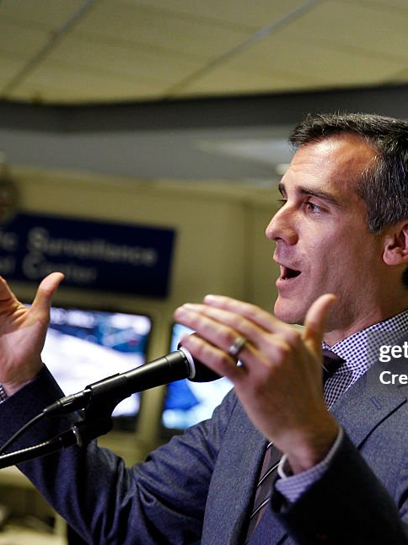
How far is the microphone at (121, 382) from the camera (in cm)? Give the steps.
Edge pixels: (43, 413), (203, 364)
Physical span parallel to the image plane ~ 19.5 cm
Apparent span = sqrt((203 - 43)**2 + (413 - 364)**2) = 167 px
Focal length ~ 960 px
Distance = focal length * physical span / apparent span = 960 * 19.5 / 167 = 112.1 cm
